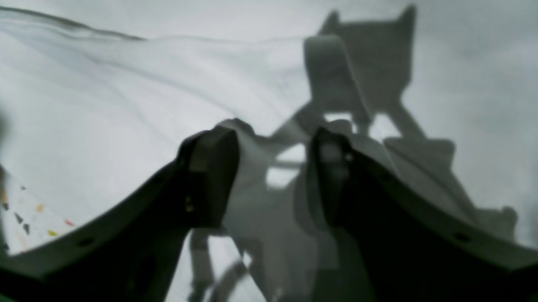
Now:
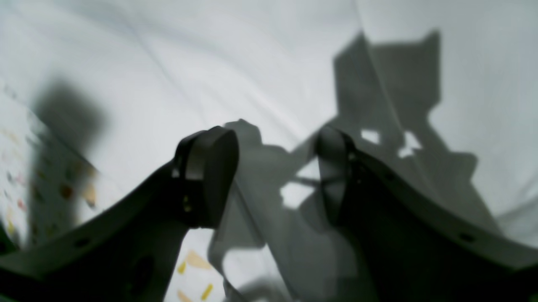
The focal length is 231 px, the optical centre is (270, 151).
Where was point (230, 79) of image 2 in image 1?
[67, 39]
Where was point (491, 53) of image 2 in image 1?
out of view
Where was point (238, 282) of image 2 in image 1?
hidden
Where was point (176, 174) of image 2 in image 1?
on the gripper
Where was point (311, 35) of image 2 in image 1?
out of view
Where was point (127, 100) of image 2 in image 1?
out of view
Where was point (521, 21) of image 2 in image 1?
out of view
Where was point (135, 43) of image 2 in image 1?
out of view
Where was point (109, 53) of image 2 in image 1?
out of view
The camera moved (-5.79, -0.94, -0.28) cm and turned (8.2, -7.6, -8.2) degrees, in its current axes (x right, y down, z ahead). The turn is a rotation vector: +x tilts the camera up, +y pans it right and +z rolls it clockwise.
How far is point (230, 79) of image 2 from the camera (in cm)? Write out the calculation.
Same point in image 1: (67, 39)
Lens distortion: small
Without the rotation = (67, 39) rotated by (-8.2, 7.6, 8.2) degrees = (138, 64)
Shift in x = 138 - 230 = -92 px
Pixels from centre = 138 - 270 = -132 px
Depth = (focal length * move right - pixels from centre * move ahead) / shift = (231 * (-5.79) - (-132) * (-0.28)) / (-92) = (-1337.49 - 36.96) / (-92) = -1374.45 / (-92) = 14.9 cm
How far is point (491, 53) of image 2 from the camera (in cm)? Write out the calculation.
Same point in image 1: out of view, so can't triangulate
Estimated depth: about 11.1 cm
